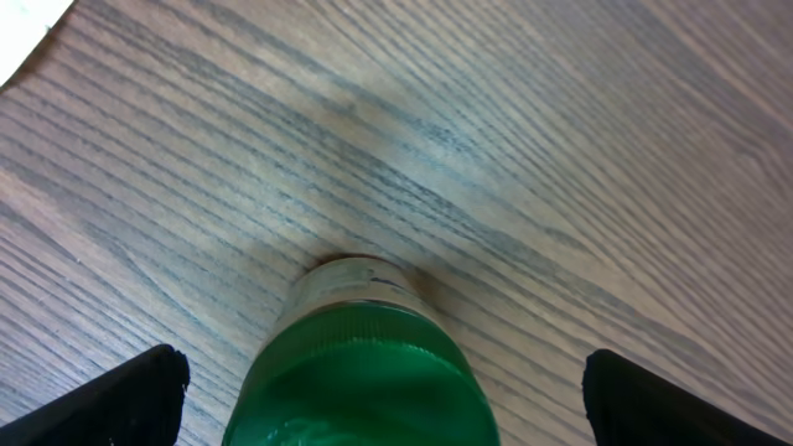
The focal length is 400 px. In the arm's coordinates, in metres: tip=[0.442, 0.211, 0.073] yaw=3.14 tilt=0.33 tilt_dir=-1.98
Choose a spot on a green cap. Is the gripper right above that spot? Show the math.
Green cap: at (359, 379)
Going straight down, the gripper lands at: (392, 368)
Gap right in the picture ≈ -0.008 m
Gap up in the picture ≈ 0.005 m (measured in the arm's xy plane; from this camera angle, the point appears below the landing spot)
Picture right, in the arm's axes = (cos(yaw), sin(yaw)) = (cos(3.14), sin(3.14)) = (-1.000, 0.002)
Picture up, in the arm's axes = (-sin(yaw), cos(yaw)) = (-0.002, -1.000)
Move = gap right · picture right + gap up · picture up = -0.008 · (-1.000, 0.002) + 0.005 · (-0.002, -1.000) = (0.008, -0.005) m
New position = tip + move = (0.442, 0.211) + (0.008, -0.005) = (0.450, 0.206) m
Distance to move = √(0.008² + (-0.005)²) = 0.009 m
Lined up (within 0.02 m)? 0.009 < 0.02, so yes
